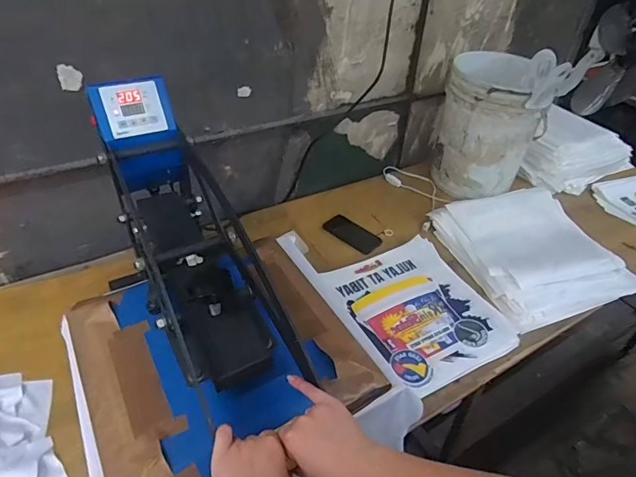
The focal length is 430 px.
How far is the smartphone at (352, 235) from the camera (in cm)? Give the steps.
Edges: (328, 219), (377, 248)
Physical span parallel to the image plane ≈ 15.7 cm
Apparent span = √((377 − 328)² + (248 − 219)²) = 57 px
Distance from the camera = focal length × physical span / apparent span = 430 × 15.7 / 57 = 118.4 cm
